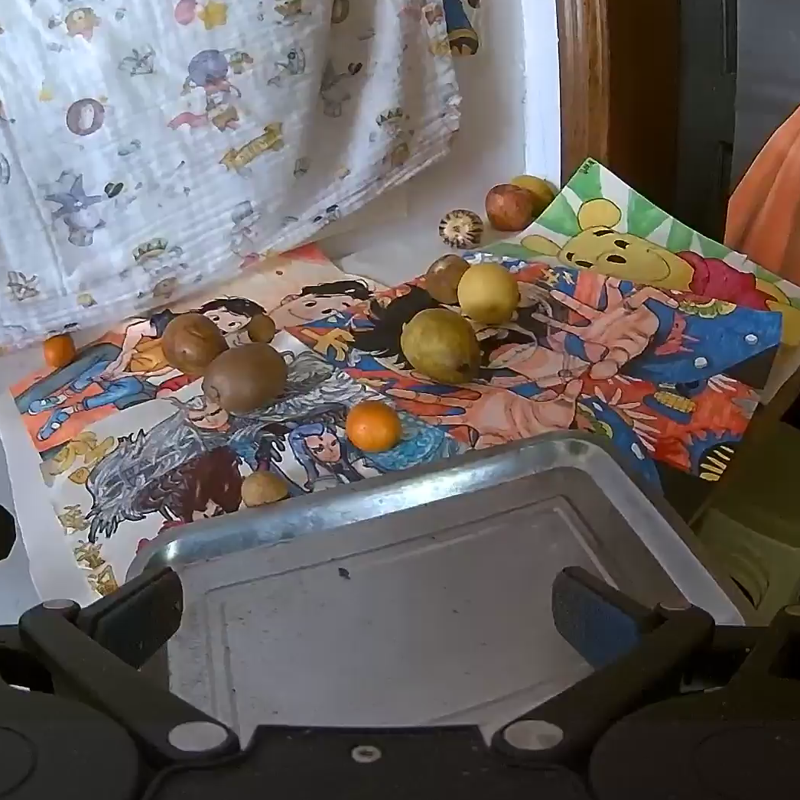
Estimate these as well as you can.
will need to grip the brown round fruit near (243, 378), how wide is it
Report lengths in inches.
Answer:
~2.5in
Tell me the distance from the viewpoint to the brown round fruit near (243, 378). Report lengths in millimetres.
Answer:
~410mm
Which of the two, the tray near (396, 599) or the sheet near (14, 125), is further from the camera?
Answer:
The sheet
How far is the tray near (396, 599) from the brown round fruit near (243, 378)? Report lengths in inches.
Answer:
~8.0in
